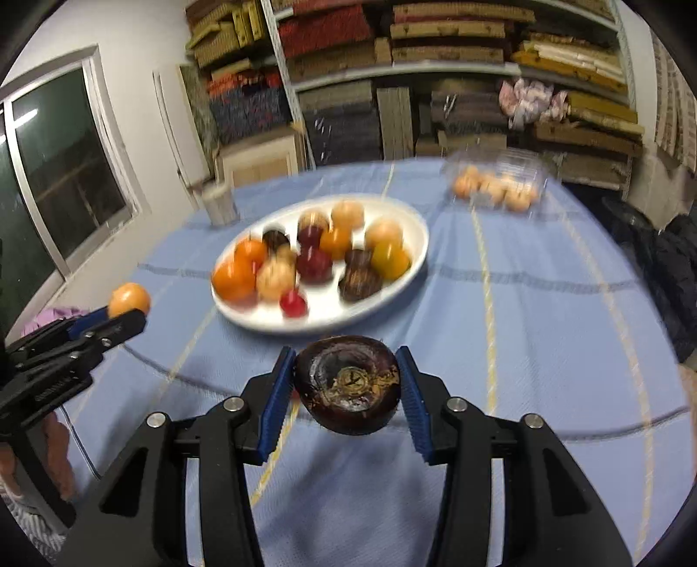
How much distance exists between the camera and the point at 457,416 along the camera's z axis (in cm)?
6.8

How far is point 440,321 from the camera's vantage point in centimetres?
23.0

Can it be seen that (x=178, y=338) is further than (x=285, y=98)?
No

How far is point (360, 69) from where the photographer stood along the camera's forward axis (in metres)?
0.96

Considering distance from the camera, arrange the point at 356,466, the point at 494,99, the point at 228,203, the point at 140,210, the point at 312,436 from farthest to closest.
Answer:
the point at 140,210
the point at 494,99
the point at 228,203
the point at 312,436
the point at 356,466

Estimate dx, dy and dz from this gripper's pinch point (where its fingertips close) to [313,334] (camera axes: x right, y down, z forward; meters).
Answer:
(-0.030, 0.008, 0.120)

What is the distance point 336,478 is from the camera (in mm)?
146

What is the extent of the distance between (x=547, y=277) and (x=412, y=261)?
0.528 feet

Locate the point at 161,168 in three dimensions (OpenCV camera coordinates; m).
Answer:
(-1.039, -0.673, 1.151)

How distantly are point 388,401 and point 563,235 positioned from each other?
1.179 feet

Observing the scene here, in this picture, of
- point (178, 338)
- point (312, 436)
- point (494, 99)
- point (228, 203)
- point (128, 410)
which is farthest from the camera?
point (494, 99)

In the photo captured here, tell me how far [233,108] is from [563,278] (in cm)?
180.5

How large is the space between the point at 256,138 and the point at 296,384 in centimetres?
161.8

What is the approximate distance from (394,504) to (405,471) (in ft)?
0.08

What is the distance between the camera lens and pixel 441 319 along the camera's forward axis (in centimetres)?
23.2

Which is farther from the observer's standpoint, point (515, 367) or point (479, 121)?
point (479, 121)

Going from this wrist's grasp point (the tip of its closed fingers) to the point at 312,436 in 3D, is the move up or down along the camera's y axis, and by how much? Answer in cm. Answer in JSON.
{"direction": "down", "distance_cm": 7.3}

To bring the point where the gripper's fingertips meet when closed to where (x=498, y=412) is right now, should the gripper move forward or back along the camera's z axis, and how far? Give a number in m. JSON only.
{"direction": "forward", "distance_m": 0.025}

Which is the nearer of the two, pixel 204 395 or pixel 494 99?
pixel 204 395

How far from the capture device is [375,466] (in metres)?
0.15

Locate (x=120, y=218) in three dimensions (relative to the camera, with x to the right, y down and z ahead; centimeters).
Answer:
(-122.8, -37.7, 105.0)

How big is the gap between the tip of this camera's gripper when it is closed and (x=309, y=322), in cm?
8.6

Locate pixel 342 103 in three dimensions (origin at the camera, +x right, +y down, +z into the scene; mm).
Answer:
(-11, -933, 1134)

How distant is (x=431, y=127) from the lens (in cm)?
121.9

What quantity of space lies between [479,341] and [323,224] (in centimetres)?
24.3

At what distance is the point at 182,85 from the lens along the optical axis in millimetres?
1058

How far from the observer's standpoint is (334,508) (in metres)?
0.13
